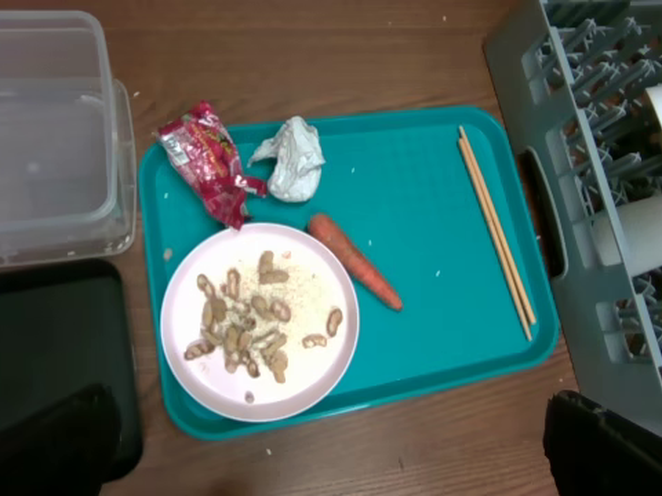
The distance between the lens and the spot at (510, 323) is 49 cm.
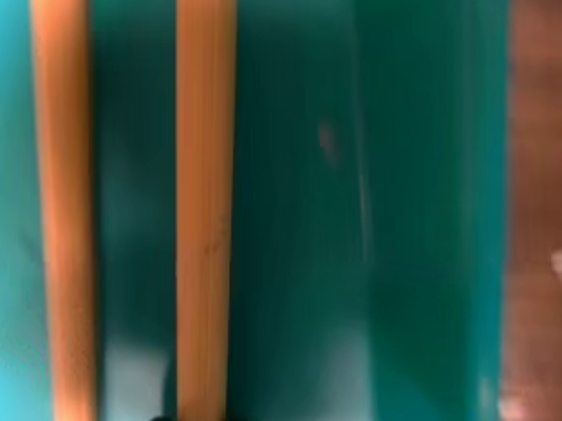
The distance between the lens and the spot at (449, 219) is 9 cm.
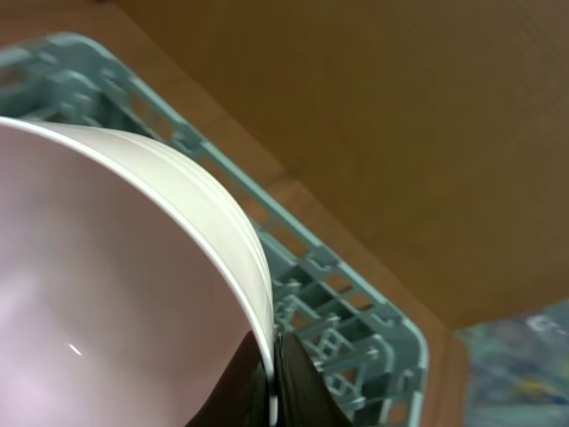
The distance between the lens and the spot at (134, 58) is 55 cm.
